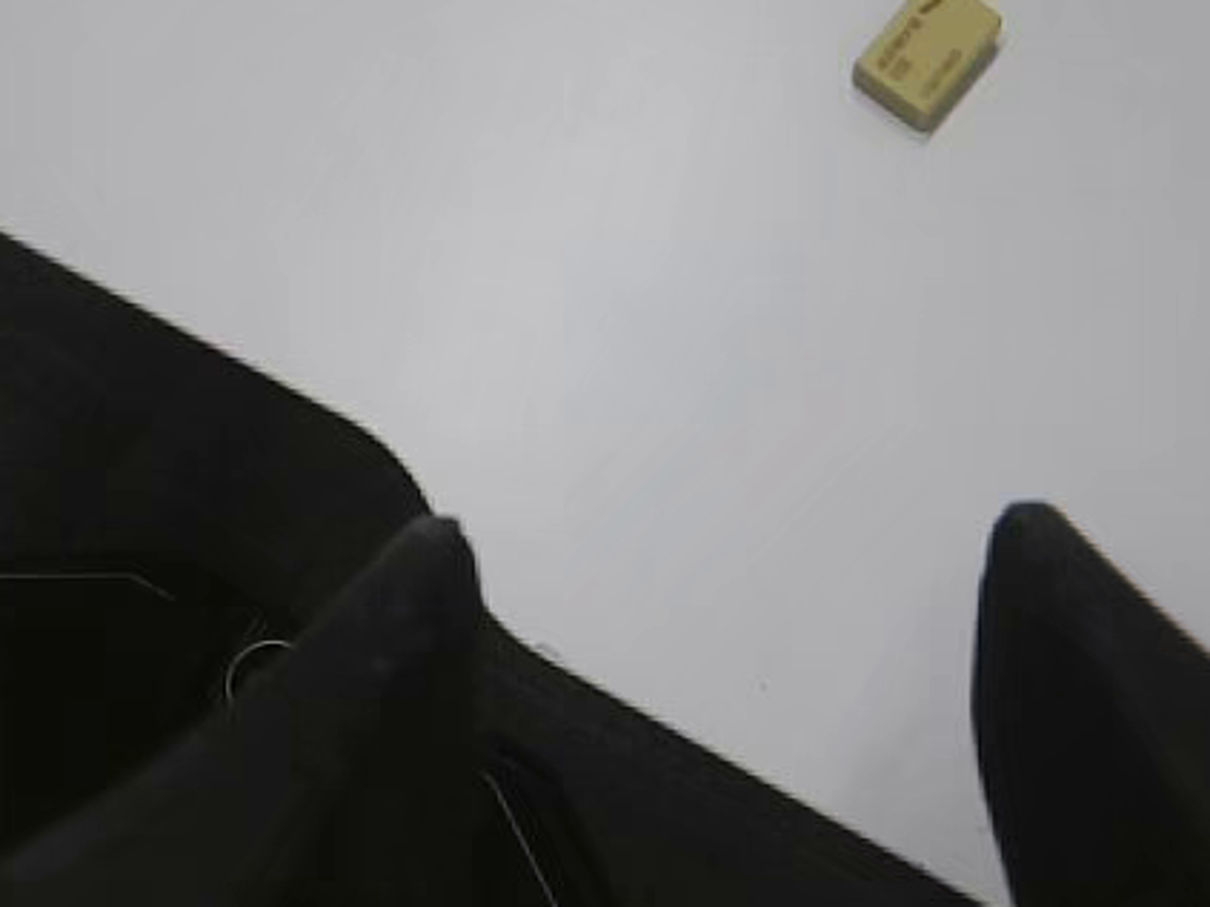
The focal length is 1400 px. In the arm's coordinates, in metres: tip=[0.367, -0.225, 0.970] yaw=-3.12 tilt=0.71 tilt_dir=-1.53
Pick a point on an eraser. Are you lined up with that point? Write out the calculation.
Eraser: at (939, 41)
Where the gripper would land if lowered straight down: (739, 685)
Offset right in the picture: about 0.049 m
Offset up in the picture: about 0.146 m
Picture right, in the arm's axes = (cos(yaw), sin(yaw)) = (cos(-3.12), sin(-3.12)) = (-1.000, -0.022)
Picture up, in the arm's axes = (-sin(yaw), cos(yaw)) = (0.022, -1.000)
Move = offset right * picture right + offset up * picture up = 0.049 * (-1.000, -0.022) + 0.146 * (0.022, -1.000) = (-0.046, -0.147) m
Goal = tip + move = (0.367, -0.225) + (-0.046, -0.147) = (0.321, -0.372) m
Distance to move = sqrt((-0.046)^2 + (-0.147)^2) = 0.154 m
Lined up (within 0.02 m)? 0.154 >= 0.02, so no
